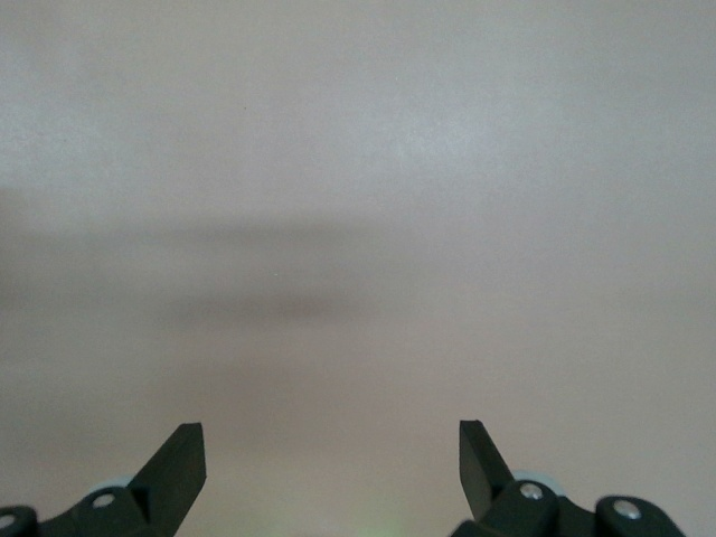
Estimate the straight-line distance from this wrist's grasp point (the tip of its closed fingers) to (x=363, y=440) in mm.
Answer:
509

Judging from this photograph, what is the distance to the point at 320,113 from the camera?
54.5cm

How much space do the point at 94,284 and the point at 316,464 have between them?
407 millimetres

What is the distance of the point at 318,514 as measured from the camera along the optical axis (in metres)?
0.66

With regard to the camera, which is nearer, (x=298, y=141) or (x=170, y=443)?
(x=170, y=443)

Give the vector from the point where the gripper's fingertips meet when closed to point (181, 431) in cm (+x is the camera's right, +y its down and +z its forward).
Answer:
(-4.8, -0.6, -2.2)

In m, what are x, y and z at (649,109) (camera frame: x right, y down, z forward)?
(0.362, -0.202, 0.537)

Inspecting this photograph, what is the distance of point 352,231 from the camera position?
57.7 cm

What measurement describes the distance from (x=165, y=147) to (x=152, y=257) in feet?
0.49

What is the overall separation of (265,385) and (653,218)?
0.58m

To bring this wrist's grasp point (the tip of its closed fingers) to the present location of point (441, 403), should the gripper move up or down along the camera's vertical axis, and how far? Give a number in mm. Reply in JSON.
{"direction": "down", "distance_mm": 133}

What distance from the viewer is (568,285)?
589 millimetres

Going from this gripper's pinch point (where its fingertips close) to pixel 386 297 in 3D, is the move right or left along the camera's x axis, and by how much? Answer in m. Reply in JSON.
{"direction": "right", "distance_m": 0.046}

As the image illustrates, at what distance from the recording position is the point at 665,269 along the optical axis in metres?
0.58

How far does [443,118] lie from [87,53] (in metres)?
0.45

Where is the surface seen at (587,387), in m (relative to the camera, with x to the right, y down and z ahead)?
(0.327, 0.169, 0.619)

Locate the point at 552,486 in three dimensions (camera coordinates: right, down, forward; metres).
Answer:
(0.282, 0.319, 0.634)

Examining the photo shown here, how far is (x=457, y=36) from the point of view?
52.4cm

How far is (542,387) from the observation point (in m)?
0.62

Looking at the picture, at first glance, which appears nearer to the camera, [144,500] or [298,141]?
[144,500]

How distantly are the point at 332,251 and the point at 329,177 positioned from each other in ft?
0.32

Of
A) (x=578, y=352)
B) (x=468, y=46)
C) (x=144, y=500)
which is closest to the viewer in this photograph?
(x=144, y=500)

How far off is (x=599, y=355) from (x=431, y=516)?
345 mm

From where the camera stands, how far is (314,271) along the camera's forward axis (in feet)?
1.93

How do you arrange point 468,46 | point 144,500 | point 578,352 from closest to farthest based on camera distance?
point 144,500 < point 468,46 < point 578,352

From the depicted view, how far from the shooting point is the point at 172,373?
0.62 meters

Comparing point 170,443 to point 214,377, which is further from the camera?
point 214,377
